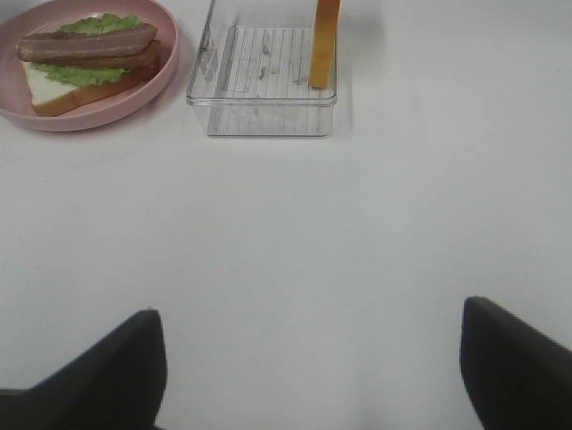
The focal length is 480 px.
Is the sandwich lost if only the left half of the frame is kept?
[a] no
[b] yes
Answer:
a
Which side border of the image, left or right, has more space between it and the sandwich?
[a] left
[b] right
Answer:
b
